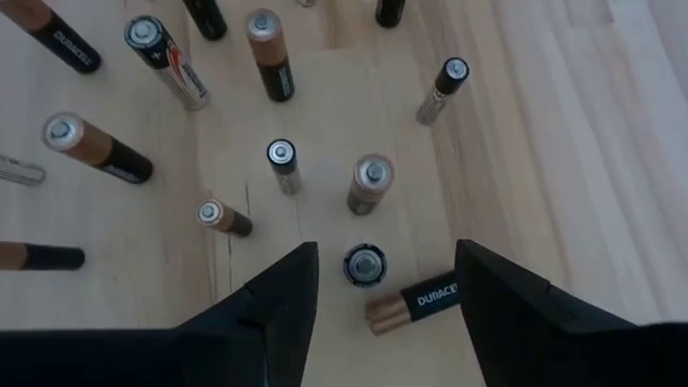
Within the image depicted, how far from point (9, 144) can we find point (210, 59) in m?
0.10

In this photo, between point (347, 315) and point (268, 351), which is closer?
point (268, 351)

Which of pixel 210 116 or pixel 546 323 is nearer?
pixel 546 323

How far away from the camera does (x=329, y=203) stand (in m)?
0.16

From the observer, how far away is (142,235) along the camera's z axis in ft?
0.52

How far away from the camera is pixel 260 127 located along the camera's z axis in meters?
0.17

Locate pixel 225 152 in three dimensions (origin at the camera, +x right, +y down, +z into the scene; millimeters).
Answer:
(-56, -19, 167)

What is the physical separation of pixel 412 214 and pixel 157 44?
123mm

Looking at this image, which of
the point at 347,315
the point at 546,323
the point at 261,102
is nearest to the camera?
the point at 546,323

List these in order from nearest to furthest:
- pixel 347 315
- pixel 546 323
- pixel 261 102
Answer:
pixel 546 323 → pixel 347 315 → pixel 261 102

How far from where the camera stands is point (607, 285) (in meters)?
0.16

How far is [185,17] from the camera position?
0.598 ft

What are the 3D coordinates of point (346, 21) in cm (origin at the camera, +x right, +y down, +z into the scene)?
(0.1, -9.1, 18.6)

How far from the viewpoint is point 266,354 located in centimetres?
6.0

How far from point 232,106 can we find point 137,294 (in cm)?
9.5

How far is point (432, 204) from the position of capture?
166 mm

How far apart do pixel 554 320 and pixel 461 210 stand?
0.11 m

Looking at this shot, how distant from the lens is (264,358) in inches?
2.36

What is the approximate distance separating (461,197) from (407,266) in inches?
1.66

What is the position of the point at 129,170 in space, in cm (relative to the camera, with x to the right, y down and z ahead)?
(-9.0, -1.0, 14.7)

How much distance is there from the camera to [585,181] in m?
0.17

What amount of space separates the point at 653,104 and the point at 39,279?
307mm

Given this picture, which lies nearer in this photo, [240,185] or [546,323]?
[546,323]
